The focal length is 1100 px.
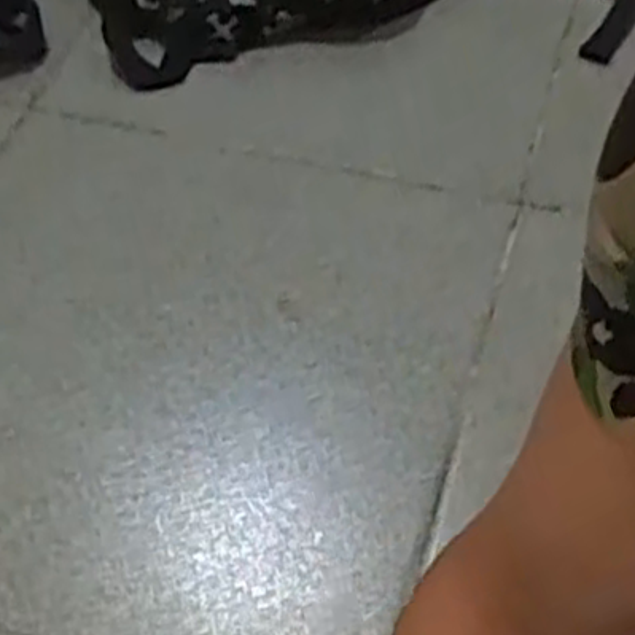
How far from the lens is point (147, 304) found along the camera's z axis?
73.9cm

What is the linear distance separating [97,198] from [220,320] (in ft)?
0.469

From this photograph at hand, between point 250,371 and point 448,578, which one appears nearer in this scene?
point 448,578

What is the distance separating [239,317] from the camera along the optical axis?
72.6cm

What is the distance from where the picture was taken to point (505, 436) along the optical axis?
2.209ft

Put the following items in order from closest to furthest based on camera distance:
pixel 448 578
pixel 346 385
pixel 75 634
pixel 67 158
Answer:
pixel 448 578 → pixel 75 634 → pixel 346 385 → pixel 67 158

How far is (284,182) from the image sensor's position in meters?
0.788

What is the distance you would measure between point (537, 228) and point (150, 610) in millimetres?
363

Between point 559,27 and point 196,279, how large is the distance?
1.220 ft

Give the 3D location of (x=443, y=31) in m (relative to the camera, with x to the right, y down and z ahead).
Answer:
(0.101, -0.230, 0.883)

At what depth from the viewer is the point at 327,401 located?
688 millimetres

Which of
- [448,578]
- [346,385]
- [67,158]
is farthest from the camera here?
[67,158]

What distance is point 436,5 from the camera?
89.1 cm

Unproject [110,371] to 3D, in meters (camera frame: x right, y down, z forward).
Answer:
(-0.133, 0.035, 0.715)

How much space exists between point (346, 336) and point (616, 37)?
35.7 cm

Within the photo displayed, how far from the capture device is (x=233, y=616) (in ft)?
2.036

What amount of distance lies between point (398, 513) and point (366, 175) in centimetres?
26.5

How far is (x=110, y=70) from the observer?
853mm

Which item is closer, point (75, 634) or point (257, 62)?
point (75, 634)

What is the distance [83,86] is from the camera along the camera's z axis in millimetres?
841

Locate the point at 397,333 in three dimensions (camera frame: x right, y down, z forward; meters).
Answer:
(0.052, 0.010, 0.718)

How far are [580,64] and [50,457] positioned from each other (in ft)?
1.631

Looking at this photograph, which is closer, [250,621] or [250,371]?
[250,621]
